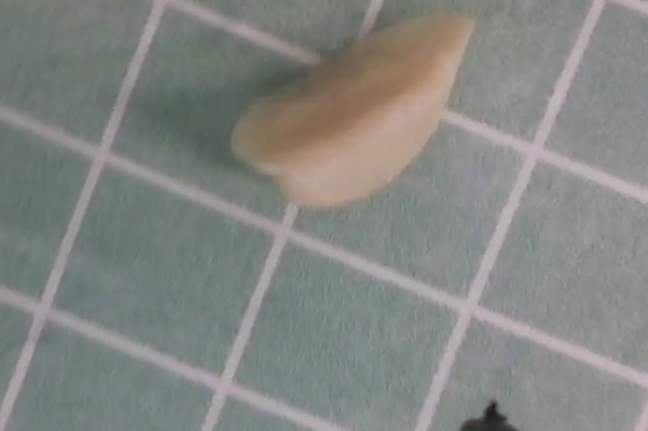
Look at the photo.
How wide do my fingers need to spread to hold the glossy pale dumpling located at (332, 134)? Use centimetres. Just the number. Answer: 3.1
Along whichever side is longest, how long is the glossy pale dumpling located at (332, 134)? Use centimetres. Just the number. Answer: 5.1
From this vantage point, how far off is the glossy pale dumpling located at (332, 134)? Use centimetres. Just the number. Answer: 21.0
